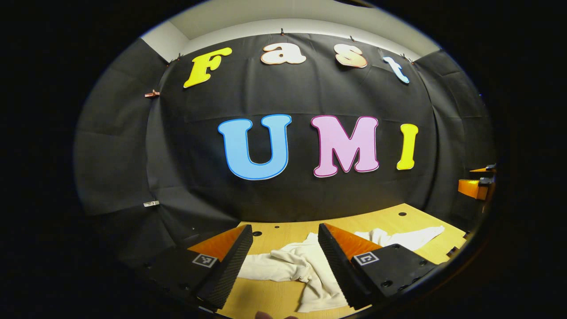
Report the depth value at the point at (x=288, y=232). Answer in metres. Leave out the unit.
0.638
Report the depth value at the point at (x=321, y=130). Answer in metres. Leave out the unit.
0.594
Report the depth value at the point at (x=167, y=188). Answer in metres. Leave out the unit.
0.560
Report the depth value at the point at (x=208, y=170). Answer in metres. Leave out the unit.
0.645
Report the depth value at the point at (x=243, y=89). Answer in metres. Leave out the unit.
0.583
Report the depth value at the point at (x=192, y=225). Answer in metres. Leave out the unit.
0.617
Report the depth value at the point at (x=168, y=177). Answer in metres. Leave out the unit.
0.578
